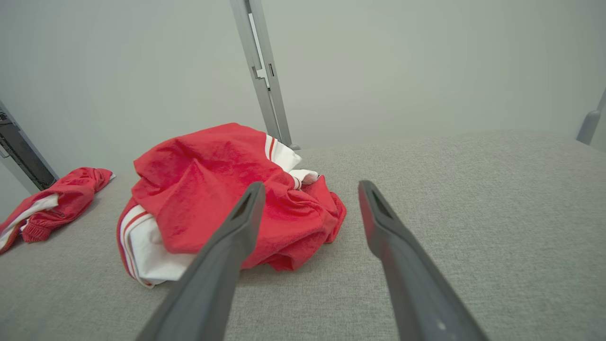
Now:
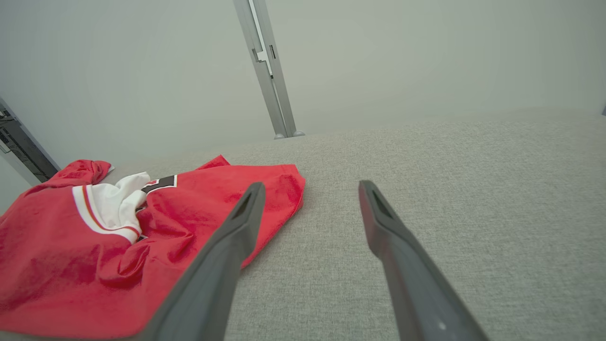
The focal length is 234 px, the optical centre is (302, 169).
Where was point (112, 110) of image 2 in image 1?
[113, 119]
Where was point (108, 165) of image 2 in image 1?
[109, 172]
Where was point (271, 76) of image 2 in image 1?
[269, 90]
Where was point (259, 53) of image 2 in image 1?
[259, 70]
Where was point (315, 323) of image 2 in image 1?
[305, 318]
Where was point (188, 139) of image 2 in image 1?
hidden
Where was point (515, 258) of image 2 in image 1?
[479, 264]
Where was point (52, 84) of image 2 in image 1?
[54, 91]
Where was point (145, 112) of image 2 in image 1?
[145, 121]
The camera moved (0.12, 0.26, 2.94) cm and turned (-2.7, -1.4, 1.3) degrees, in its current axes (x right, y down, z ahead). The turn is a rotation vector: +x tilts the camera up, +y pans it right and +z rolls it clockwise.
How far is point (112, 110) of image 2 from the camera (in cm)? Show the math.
In image 1: (113, 119)
Lens distortion: small
Corrected for the turn = (113, 119) rotated by (2.7, 1.4, -1.3) degrees = (119, 113)
Disparity in x = 119 − 112 = 7 px, too small to triangulate
Estimated depth ≈ 79.2 cm
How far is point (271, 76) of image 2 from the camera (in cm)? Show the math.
In image 1: (269, 90)
Lens distortion: small
Corrected for the turn = (269, 90) rotated by (2.7, 1.4, -1.3) degrees = (272, 79)
Disparity in y = 79 − 76 = 3 px, too small to triangulate
Estimated depth ≈ 68.5 cm
